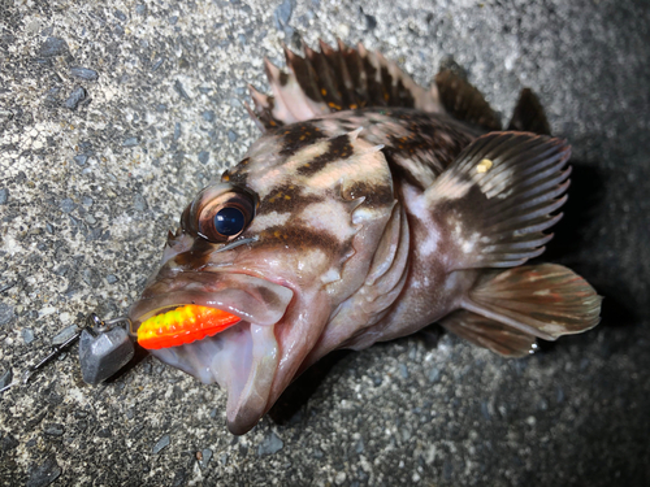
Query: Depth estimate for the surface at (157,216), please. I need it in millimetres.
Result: 188
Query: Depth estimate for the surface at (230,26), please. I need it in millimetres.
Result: 206
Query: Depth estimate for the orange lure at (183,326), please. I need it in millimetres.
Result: 140
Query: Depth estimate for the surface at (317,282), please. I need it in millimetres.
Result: 147
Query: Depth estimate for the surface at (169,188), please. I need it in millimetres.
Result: 191
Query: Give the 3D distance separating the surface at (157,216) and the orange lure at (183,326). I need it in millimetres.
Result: 58
